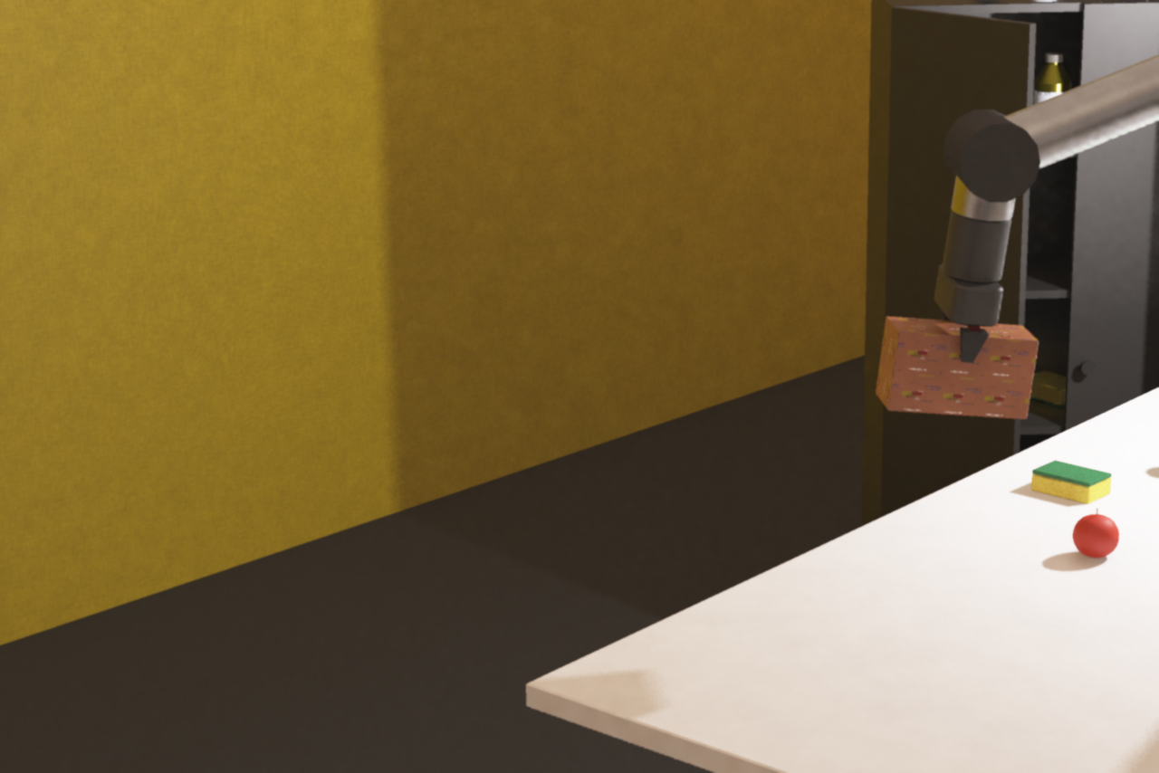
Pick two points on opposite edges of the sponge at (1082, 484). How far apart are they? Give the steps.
Physical size ≈ 10.9 cm
Edge pixels: (1032, 472), (1110, 491)
Apparent size = √((1110 - 1032)² + (491 - 472)²) = 80 px
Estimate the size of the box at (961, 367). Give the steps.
Physical size ≈ 18.3 cm
Edge pixels: (880, 362), (1033, 373)
Apparent size = √((1033 - 880)² + (373 - 362)²) = 153 px
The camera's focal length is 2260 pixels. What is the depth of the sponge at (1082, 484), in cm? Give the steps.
Depth = focal length × physical size / apparent size = 2260 × 10.9 / 80 = 307.9 cm
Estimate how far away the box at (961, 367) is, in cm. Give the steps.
Depth = focal length × physical size / apparent size = 2260 × 18.3 / 153 = 270.3 cm
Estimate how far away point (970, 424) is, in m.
3.96
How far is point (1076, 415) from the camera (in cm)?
413.9
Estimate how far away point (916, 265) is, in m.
4.00
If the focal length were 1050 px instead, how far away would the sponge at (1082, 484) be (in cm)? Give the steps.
Depth = focal length × physical size / apparent size = 1050 × 10.9 / 80 = 143.1 cm
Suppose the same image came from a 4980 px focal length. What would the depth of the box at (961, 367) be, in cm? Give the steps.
Depth = focal length × physical size / apparent size = 4980 × 18.3 / 153 = 595.6 cm
